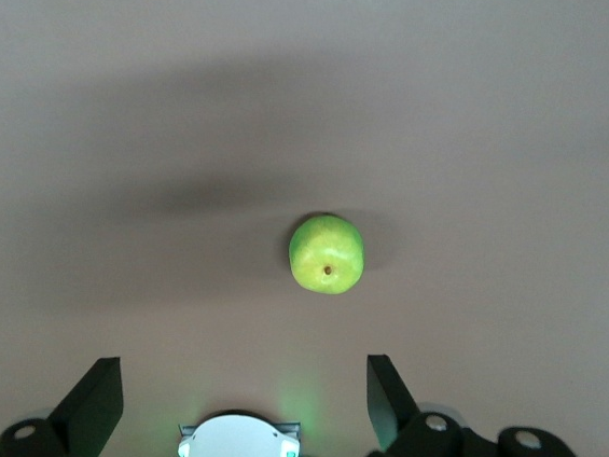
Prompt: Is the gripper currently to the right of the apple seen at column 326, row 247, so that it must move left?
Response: No.

